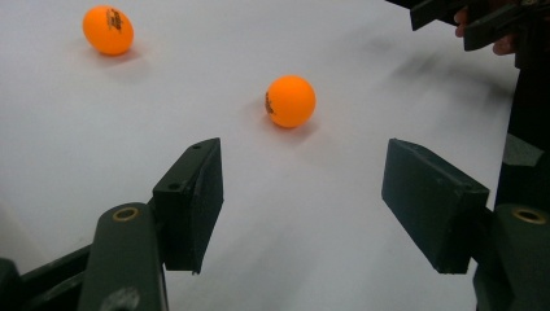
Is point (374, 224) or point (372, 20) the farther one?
point (372, 20)

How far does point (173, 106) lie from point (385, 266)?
192 mm

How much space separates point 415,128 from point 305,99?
0.12m

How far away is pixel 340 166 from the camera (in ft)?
0.71

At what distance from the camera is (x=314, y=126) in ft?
0.79

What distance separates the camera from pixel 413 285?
161mm

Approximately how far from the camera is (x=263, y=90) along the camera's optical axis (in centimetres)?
26.4

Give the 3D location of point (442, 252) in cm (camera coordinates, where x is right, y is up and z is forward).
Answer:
(4.5, -2.6, 7.4)

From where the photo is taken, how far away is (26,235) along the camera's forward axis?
0.15 m

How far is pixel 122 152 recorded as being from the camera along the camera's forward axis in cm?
19.0

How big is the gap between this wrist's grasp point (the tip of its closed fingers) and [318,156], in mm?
109

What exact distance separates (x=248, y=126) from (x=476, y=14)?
0.882 ft

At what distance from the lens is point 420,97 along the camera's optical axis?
30.4cm

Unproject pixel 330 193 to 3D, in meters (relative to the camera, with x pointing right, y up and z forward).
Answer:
(0.038, -0.026, 0.196)

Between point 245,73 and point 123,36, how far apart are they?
0.366ft

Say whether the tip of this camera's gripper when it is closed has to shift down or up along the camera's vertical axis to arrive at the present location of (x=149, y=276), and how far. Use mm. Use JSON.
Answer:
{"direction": "down", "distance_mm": 20}

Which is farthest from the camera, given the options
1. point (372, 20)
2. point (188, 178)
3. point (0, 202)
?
point (372, 20)

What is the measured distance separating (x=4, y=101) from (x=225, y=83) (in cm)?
16.4

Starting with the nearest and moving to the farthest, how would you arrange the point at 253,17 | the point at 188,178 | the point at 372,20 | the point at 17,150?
the point at 188,178 < the point at 17,150 < the point at 253,17 < the point at 372,20

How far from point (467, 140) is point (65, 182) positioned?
326mm

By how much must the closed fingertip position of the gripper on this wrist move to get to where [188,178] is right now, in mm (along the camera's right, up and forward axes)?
(-33, -4, -36)

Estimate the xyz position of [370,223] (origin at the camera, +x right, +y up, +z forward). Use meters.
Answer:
(0.063, -0.045, 0.185)

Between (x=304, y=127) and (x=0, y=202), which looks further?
(x=304, y=127)

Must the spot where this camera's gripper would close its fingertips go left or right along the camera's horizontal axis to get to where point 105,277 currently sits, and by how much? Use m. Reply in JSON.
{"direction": "left", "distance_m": 0.040}

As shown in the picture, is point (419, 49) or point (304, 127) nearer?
point (304, 127)

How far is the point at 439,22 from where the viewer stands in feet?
1.52

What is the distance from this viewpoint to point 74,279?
0.06m
